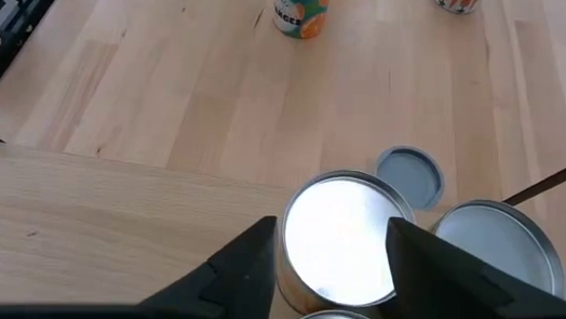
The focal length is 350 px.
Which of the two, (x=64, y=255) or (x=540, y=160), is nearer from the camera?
(x=64, y=255)

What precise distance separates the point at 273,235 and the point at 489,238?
14.4 cm

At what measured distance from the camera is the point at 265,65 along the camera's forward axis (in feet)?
1.29

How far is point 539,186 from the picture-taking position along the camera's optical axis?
224 mm

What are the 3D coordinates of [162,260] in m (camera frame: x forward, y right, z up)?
(0.249, -0.085, -0.071)

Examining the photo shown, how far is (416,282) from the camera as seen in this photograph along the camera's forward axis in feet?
0.25

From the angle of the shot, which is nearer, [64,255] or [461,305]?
[461,305]

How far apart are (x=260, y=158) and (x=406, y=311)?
26.6 centimetres

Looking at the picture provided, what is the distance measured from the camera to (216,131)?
1.151ft

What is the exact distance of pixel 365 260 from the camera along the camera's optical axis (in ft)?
0.54

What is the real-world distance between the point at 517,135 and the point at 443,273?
0.39 meters

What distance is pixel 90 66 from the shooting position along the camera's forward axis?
1.234 ft

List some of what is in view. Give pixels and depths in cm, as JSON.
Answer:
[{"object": "silver-topped can", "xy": [338, 241], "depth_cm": 16.7}]

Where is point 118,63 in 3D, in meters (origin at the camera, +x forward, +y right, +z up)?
(0.381, -0.174, 0.102)

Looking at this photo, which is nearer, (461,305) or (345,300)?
(461,305)

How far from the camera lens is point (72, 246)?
25.0cm

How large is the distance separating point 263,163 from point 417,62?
0.747 feet

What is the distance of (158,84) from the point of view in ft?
1.22
